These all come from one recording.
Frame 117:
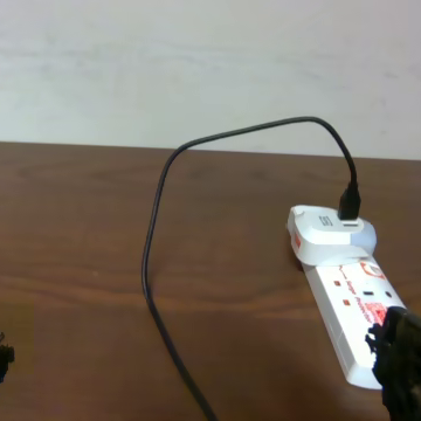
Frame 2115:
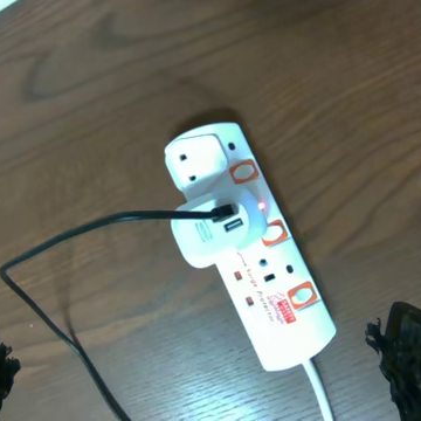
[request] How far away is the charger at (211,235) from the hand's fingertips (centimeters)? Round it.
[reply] 19 cm
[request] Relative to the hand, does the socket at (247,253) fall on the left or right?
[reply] Right
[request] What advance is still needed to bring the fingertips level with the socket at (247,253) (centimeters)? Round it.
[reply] 19 cm
